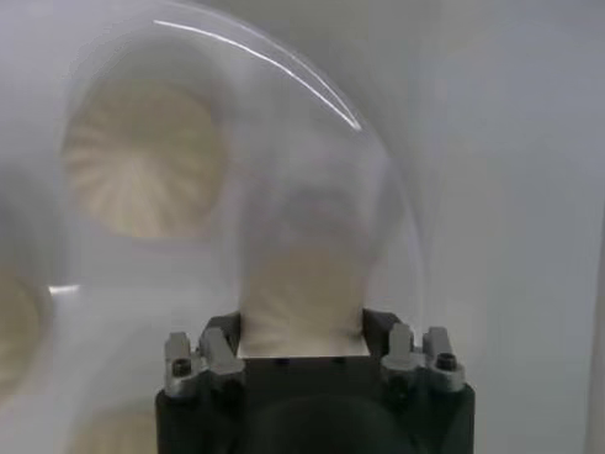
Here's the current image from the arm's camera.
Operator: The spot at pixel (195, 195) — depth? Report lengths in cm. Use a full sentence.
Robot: Along the camera's viewing axis, the spot at pixel (195, 195) is 21.2 centimeters out.
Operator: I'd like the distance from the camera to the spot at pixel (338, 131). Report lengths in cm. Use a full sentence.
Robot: The z-distance from the camera to the spot at pixel (338, 131) is 23.4 centimeters.
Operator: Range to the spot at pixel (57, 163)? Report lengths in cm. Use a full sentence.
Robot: From the lens, the spot at pixel (57, 163) is about 20.7 centimeters away.
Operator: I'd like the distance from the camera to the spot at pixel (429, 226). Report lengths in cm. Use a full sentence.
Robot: The estimated depth of the spot at pixel (429, 226) from the camera is 27.0 centimeters.
